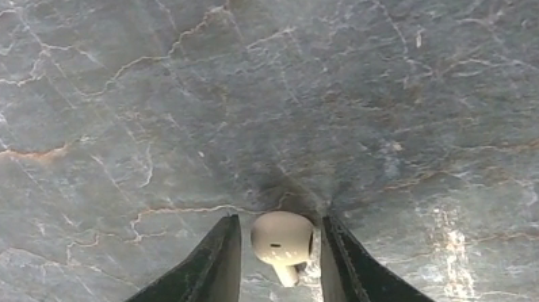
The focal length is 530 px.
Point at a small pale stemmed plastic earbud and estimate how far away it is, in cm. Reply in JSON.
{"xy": [283, 233], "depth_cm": 14.7}
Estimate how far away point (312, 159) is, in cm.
13.9
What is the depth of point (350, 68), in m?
0.12
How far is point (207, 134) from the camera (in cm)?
14.9
